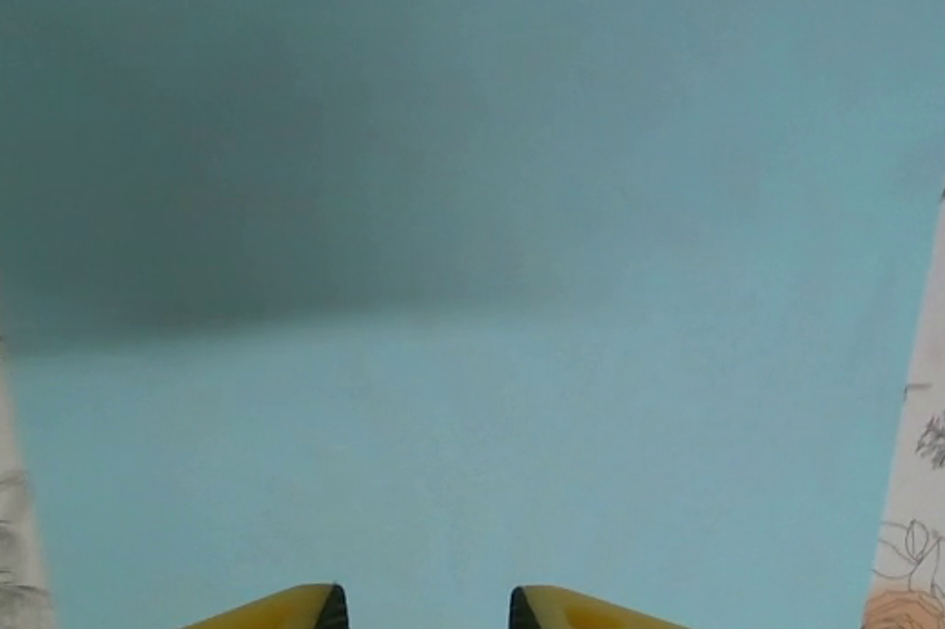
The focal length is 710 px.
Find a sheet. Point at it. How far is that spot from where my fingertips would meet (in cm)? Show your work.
Where the fingertips would meet: pixel (429, 616), depth ≈ 9.4 cm
Sheet: pixel (447, 285), depth ≈ 14.3 cm
Forward = object depth - fingertip depth = 14.3 - 9.4 = 4.9 cm
Right of the fingertips ≈ 0.4 cm
Down from the fingertips ≈ -4.9 cm
Distance = √(forward² + right² + down²) = √(4.9² + 0.4² + (-4.9)²) = 6.9 cm
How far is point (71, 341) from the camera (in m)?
0.135
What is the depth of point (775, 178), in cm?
14.7
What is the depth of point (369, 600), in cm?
16.1
